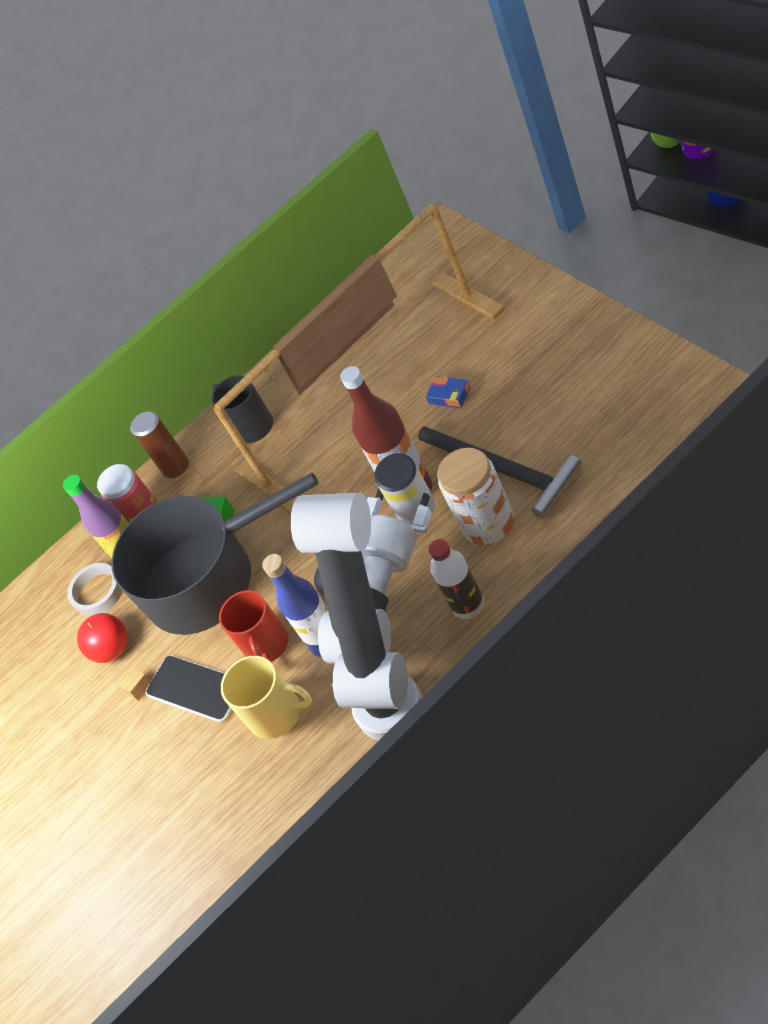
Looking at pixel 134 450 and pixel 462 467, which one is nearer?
pixel 462 467

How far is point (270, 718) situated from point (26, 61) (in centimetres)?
357.7

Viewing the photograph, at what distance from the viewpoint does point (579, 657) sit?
7.025ft

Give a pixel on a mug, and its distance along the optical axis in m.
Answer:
[245,409], 2.513 m

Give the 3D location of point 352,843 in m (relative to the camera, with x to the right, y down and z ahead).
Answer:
(-0.043, 0.452, 1.994)

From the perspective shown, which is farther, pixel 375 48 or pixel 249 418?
pixel 375 48

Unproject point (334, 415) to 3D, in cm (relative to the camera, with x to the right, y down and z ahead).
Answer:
(-8.6, -16.9, 255.3)

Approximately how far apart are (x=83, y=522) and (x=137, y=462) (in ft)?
1.453

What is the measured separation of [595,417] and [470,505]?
30.5 centimetres

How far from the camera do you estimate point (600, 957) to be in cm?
267.7

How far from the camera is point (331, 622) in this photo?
2.133 metres

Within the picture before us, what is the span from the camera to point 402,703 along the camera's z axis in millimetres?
2101

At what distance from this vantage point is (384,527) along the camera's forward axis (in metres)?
2.199

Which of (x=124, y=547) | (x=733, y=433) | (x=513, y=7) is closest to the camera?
(x=733, y=433)

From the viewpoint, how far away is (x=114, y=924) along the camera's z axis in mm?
2124

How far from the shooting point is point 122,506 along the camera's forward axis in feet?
8.044

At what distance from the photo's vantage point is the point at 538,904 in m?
2.484

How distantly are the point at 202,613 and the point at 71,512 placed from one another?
1.821ft
